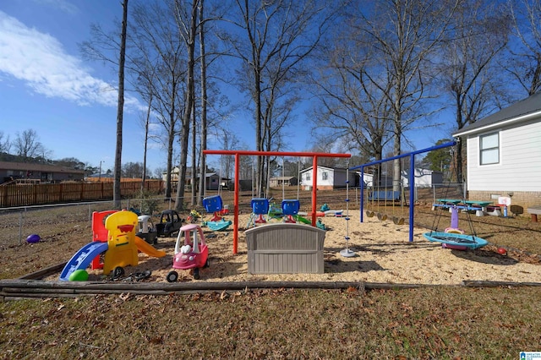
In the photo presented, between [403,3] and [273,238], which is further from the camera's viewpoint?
[403,3]

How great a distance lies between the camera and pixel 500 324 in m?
2.80

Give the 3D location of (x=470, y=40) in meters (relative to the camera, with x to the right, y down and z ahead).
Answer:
(17.39, -12.10, 19.70)

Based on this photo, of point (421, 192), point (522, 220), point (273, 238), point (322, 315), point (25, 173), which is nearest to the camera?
point (322, 315)

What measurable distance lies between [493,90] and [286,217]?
26.0 m

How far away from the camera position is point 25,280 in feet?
12.1

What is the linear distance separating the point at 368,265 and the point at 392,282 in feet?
3.10

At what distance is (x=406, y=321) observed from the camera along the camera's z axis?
2926 mm

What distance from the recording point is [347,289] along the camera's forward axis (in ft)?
12.3

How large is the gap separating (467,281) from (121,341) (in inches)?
206

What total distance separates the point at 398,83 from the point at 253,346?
18.8 meters

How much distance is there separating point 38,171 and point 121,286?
55.7m

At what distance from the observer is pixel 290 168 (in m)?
69.9

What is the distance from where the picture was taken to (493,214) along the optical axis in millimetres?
11008

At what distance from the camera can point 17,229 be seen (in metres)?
9.09

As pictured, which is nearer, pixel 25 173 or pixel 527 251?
pixel 527 251

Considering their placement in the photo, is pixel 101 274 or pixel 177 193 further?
pixel 177 193

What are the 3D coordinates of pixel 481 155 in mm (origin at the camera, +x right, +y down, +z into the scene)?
(11548, -1365, 12398)

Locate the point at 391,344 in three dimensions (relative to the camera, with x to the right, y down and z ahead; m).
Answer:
(1.36, 1.84, 2.53)

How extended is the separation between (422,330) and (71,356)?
400 centimetres

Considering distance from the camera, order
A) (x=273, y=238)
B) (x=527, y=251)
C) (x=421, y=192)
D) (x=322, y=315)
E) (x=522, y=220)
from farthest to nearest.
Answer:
(x=421, y=192) > (x=522, y=220) > (x=527, y=251) > (x=273, y=238) > (x=322, y=315)

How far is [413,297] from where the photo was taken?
3525 mm

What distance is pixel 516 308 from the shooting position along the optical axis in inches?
123
